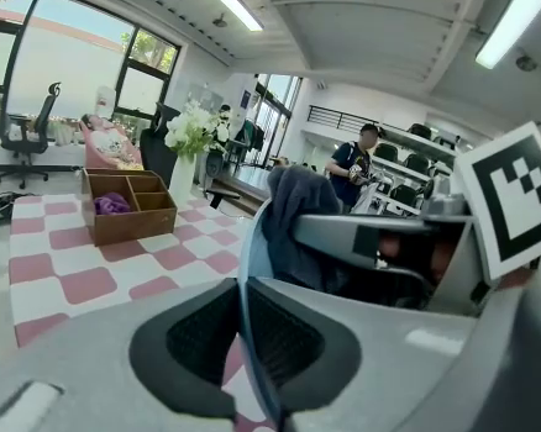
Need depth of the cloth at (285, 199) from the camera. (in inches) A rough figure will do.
roughly 6 in

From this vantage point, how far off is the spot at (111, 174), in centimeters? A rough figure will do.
roughly 35 cm

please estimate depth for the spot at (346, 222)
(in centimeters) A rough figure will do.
roughly 13 cm

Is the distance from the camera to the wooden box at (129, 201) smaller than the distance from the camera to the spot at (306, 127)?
yes

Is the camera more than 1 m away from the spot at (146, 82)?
yes

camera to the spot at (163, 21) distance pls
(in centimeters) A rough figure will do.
roughly 168 cm

